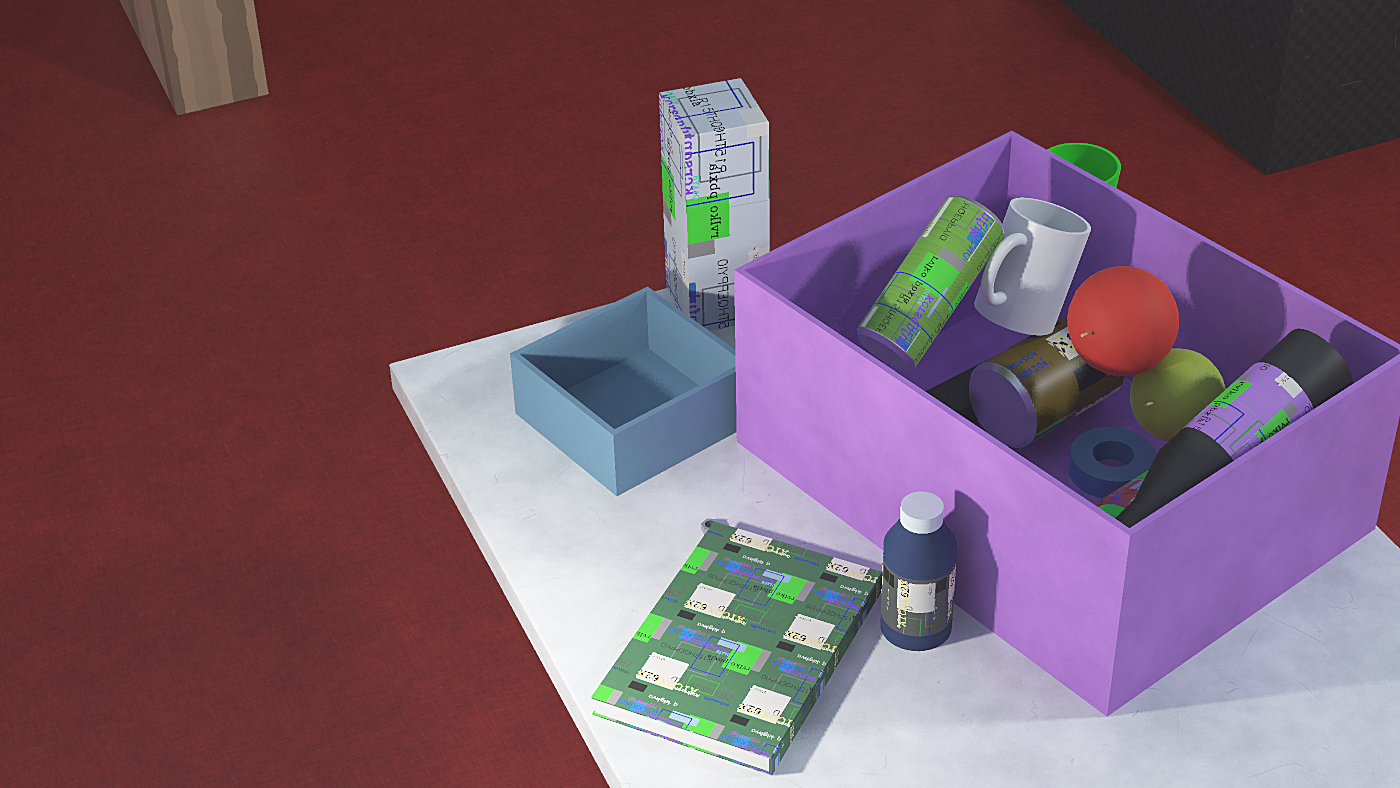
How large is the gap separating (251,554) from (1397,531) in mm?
1399

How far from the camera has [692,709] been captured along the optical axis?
1.586m

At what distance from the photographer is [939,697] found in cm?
161.4

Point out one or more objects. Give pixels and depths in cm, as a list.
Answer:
- can (930, 282): 171.9 cm
- book (739, 647): 163.3 cm

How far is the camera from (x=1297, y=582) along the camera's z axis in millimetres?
1697

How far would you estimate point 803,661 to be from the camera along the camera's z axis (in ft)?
5.317

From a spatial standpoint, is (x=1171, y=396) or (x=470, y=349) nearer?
(x=1171, y=396)

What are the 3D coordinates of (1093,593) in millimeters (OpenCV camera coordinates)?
(267, 135, 1549)

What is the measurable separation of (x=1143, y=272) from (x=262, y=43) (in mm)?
2398

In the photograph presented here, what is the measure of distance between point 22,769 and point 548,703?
58.4 cm

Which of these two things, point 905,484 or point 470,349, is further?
point 470,349

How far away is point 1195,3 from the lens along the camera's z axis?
11.309ft

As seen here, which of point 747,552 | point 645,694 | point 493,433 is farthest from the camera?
point 493,433

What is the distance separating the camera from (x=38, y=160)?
11.513 ft

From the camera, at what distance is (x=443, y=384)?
1.909 m

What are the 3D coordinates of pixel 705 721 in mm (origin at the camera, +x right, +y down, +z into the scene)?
(4, 226, 1577)

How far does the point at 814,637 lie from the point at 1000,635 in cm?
13.8

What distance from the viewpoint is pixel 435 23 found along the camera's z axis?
3818mm
